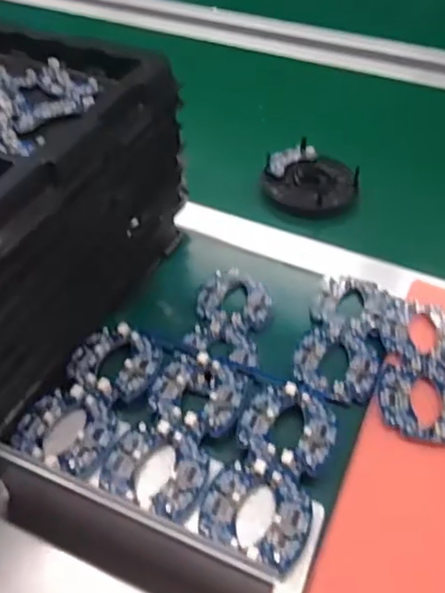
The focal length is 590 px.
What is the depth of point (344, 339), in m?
0.483
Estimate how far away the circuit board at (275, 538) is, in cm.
36.6
